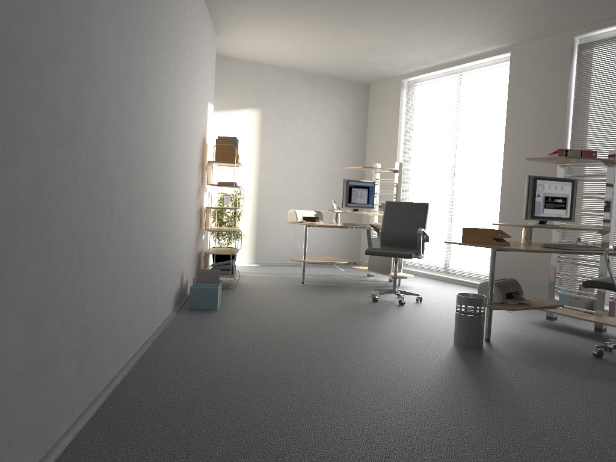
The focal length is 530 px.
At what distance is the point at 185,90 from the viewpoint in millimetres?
4550

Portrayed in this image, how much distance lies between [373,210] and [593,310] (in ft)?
10.0

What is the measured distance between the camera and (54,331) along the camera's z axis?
196 cm

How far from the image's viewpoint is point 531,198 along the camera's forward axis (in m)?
4.50

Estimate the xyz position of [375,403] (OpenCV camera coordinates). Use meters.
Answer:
(0.34, 0.86, 2.67)

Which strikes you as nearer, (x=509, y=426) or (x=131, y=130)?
(x=509, y=426)

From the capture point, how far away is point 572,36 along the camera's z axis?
5790mm

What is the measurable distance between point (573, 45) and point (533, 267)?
8.16 feet

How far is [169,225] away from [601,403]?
121 inches

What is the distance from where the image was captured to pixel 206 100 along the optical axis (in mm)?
5971

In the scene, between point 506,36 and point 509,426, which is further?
point 506,36

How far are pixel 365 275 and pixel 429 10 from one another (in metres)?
3.56

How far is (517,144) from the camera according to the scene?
6.36m

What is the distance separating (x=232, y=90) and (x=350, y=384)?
5.65 meters

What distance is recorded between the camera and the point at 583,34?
571cm

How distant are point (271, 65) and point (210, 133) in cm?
200

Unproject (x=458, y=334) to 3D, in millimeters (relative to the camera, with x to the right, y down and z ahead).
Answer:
(1095, 754, 3876)

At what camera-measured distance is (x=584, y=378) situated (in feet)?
10.7

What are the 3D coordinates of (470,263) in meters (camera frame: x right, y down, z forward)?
(2.19, 0.43, 7.20)

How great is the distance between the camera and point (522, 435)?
2.38m

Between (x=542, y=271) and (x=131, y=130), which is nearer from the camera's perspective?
(x=131, y=130)

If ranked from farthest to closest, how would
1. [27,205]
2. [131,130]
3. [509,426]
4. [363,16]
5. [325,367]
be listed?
[363,16] → [325,367] → [131,130] → [509,426] → [27,205]

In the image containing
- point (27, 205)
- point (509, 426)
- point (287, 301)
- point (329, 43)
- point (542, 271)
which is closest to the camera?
point (27, 205)
